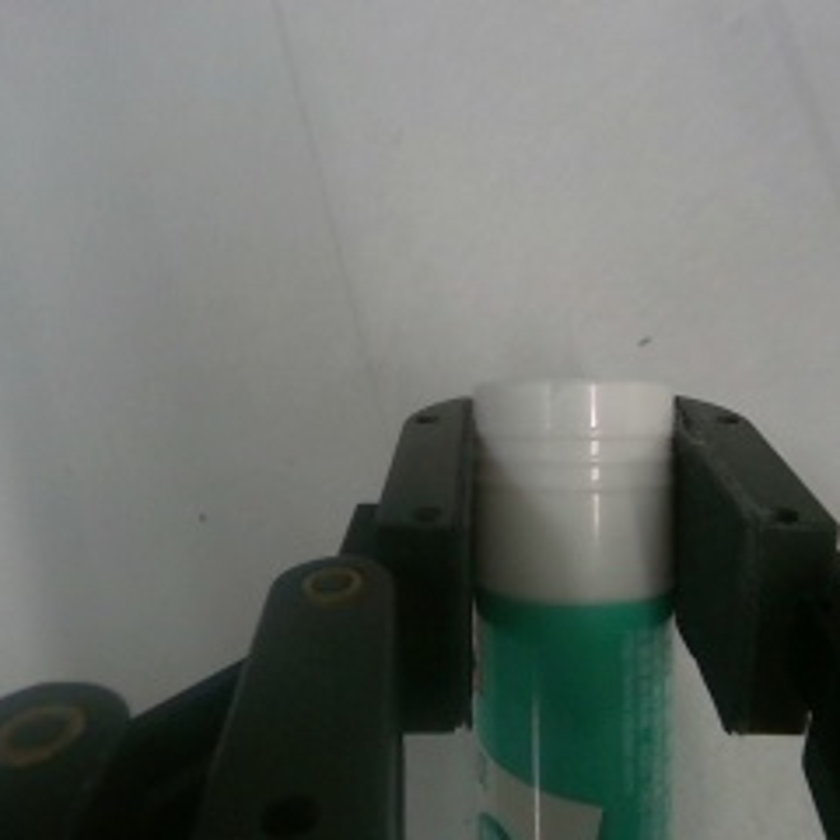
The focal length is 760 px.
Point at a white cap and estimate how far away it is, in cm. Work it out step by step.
Position in the image: (575, 435)
Endpoints: (574, 383), (574, 603)
Apparent size = 603 - 383 = 220 px
Actual size ~ 2.5 cm
Depth = focal length * actual size / apparent size = 760 * 2.5 / 220 = 8.6 cm
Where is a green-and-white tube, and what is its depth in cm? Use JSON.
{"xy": [575, 698], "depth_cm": 8.1}
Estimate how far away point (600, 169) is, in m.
0.141
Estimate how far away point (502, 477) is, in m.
0.089
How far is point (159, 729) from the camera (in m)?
0.063
